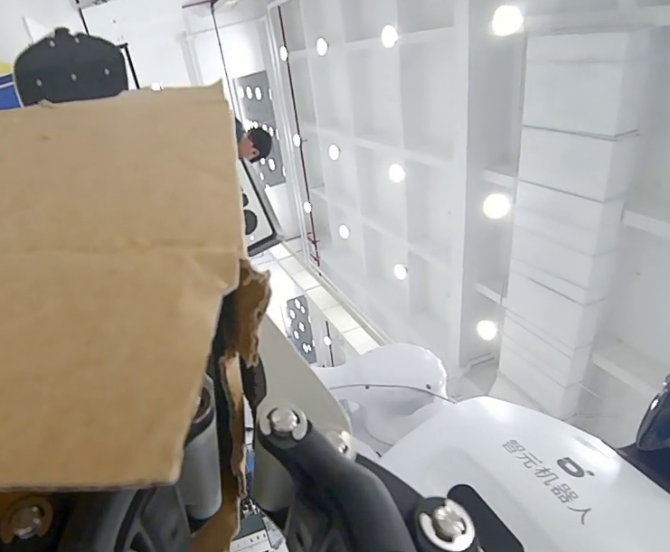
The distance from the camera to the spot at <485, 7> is 557.7 centimeters.
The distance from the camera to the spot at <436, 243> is 677.6 centimeters.
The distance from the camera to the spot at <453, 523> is 7.5 centimeters.
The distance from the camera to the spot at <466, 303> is 664.3 centimeters.
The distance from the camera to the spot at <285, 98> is 793.9 centimeters.
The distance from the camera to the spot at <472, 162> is 613.7 centimeters.
